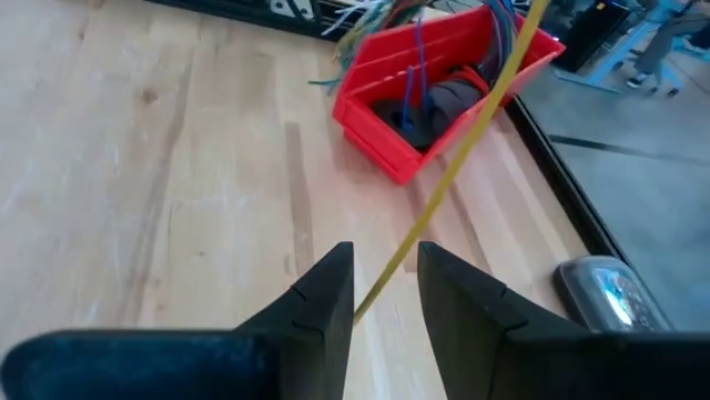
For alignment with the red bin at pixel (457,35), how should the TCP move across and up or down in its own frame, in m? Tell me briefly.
It's 0.113 m right and 0.089 m up.
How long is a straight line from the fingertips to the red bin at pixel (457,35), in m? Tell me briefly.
0.396 m in a straight line.
